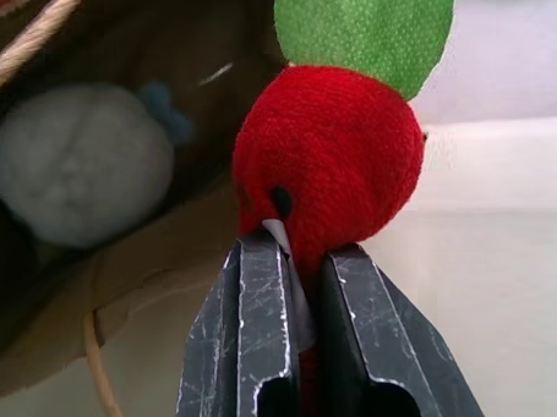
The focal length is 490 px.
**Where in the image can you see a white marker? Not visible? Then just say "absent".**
absent

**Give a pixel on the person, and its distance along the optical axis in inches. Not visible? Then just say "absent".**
absent

**At what distance from the camera does point <301, 254> appear?**
Roughly 3.3 in

**What distance separates the red plush toy @ <328, 160> from the camera? Not visible? Then just say "absent".**
Roughly 3.3 in

